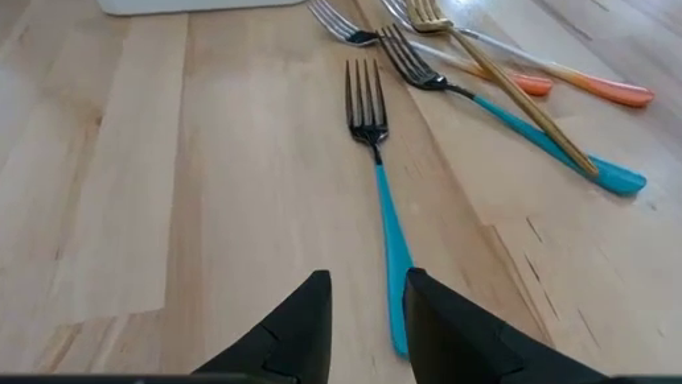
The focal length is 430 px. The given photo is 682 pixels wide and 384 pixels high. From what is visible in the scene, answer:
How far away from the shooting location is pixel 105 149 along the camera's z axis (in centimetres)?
23.4

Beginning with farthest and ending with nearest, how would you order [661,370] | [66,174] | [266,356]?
[66,174]
[661,370]
[266,356]

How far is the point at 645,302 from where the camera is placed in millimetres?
164

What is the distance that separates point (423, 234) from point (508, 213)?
0.137 feet

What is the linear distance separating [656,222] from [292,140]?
0.584 ft

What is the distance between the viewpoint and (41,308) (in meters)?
0.165

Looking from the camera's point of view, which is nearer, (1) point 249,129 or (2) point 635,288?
(2) point 635,288

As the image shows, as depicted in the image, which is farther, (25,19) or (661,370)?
(25,19)

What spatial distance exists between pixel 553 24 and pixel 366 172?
0.215 m

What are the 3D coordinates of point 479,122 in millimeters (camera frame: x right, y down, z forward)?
(78, -39, 245)

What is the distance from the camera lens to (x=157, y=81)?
282 mm

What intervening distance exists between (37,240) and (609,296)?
0.244 metres

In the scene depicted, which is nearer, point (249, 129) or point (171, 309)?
point (171, 309)

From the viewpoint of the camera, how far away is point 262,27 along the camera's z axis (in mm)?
334

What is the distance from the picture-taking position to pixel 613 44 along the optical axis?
0.999ft

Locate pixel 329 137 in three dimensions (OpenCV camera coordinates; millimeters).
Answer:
(-6, -29, 238)

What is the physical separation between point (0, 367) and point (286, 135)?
161 millimetres

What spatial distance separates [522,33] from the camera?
0.318 meters

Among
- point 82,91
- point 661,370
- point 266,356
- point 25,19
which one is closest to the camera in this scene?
point 266,356

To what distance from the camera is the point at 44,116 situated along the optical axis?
257mm

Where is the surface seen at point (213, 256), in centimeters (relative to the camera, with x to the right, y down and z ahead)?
(-5.5, 2.8, 18.2)

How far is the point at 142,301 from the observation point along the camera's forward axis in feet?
0.548

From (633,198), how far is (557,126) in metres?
0.059
